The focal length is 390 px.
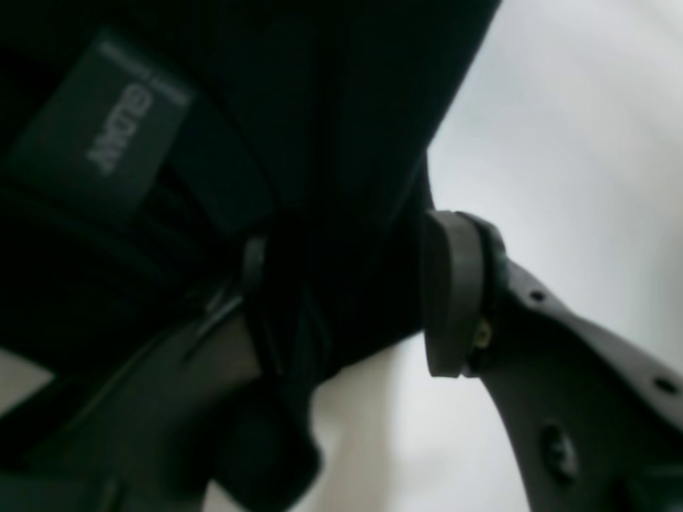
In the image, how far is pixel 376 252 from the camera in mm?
117

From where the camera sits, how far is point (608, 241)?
0.147m

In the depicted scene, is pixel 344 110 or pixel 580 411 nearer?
pixel 580 411

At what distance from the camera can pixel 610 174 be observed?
147 millimetres

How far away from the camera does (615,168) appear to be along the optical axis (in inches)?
5.81

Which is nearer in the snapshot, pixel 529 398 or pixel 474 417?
pixel 529 398

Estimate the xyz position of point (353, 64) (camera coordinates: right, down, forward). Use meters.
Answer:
(0.004, -0.057, 0.116)

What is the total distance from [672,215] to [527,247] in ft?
0.227

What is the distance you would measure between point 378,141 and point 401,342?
0.220 ft

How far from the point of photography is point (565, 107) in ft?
0.476

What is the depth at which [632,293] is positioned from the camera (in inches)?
5.84

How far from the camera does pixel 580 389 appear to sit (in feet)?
0.203

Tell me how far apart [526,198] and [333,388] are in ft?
0.329

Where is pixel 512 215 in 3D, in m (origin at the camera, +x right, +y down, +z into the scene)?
(0.065, -0.015, 0.143)

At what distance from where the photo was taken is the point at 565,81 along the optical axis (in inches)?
5.71

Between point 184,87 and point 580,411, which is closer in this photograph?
point 580,411

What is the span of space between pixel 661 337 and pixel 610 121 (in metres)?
0.092

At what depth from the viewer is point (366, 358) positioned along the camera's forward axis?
0.129m

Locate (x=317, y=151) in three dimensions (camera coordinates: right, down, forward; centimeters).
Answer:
(-0.7, -3.1, 11.7)

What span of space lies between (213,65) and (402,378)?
0.387 ft

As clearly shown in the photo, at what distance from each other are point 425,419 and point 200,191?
0.354 ft
